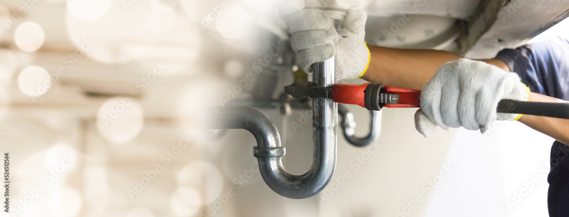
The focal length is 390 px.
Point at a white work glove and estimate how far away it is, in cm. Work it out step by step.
Pixel: (467, 96)
Edges: (415, 114), (523, 83)
Span in the image = √((523 - 415)² + (114 - 83)²) = 112 px
True span ≈ 13.9 cm
Depth = focal length × true span / span in the image = 390 × 13.9 / 112 = 48.4 cm
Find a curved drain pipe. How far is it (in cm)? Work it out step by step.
Pixel: (275, 149)
Edges: (268, 186), (340, 21)
Span in the image = √((340 - 268)² + (186 - 21)²) = 180 px
True span ≈ 29.9 cm
Depth = focal length × true span / span in the image = 390 × 29.9 / 180 = 64.8 cm
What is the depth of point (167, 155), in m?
0.656
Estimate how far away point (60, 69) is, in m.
0.532
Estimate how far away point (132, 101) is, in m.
0.602
